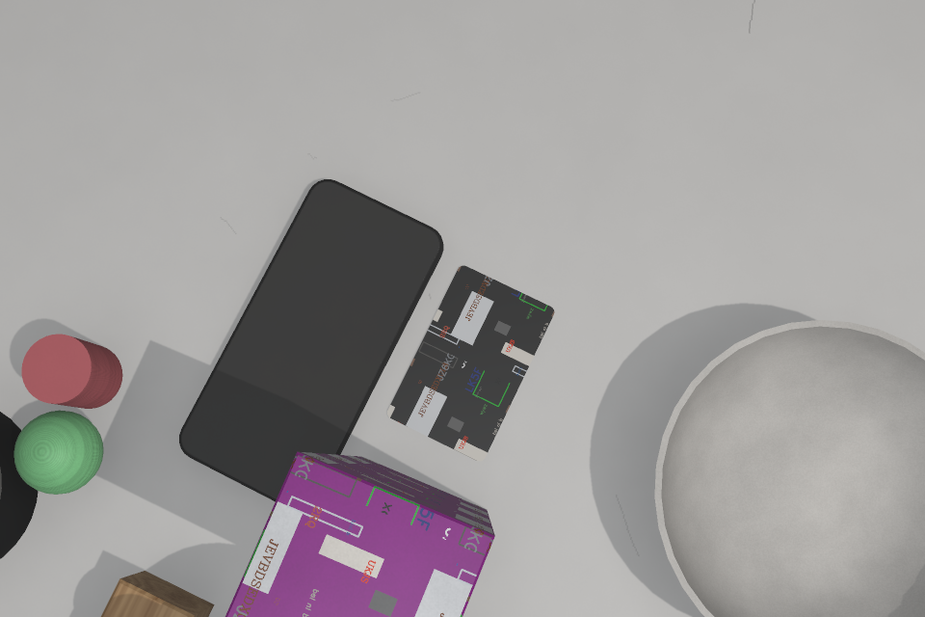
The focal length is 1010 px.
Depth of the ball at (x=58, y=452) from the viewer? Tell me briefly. The range from the camera to the ball at (x=58, y=452) is 0.465 m.
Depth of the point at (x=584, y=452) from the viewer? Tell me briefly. The range from the camera to the point at (x=584, y=452) is 0.500 m.
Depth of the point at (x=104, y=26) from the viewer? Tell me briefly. The range from the camera to the point at (x=104, y=26) is 0.537 m.
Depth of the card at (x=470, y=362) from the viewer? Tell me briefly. The range from the camera to the card at (x=470, y=362) is 0.507 m.
